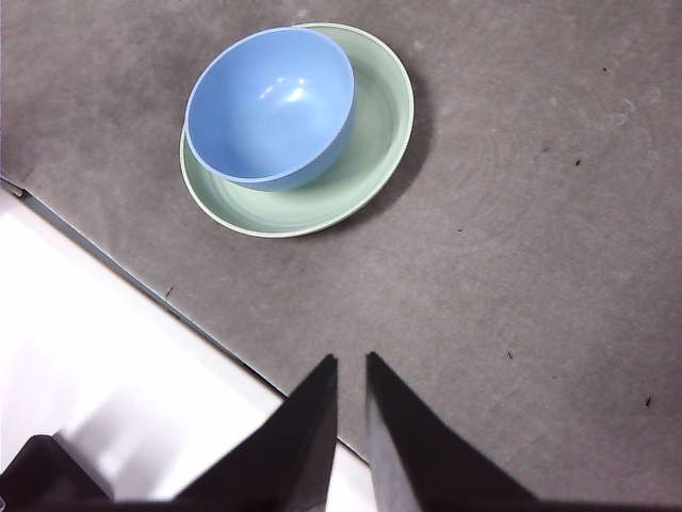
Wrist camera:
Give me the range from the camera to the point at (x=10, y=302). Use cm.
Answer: Approx. 42.9 cm
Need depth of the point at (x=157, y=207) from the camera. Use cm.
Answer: Approx. 42.7 cm
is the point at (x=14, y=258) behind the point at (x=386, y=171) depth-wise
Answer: Yes
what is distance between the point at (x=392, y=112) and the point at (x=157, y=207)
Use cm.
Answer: Approx. 22.1 cm
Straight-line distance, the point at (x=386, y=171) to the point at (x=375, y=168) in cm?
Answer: Approx. 1.3 cm
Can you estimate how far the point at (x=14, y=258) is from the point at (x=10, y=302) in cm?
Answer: Approx. 4.3 cm
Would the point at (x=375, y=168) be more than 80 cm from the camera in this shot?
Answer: No
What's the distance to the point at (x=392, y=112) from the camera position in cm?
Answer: Approx. 39.0 cm
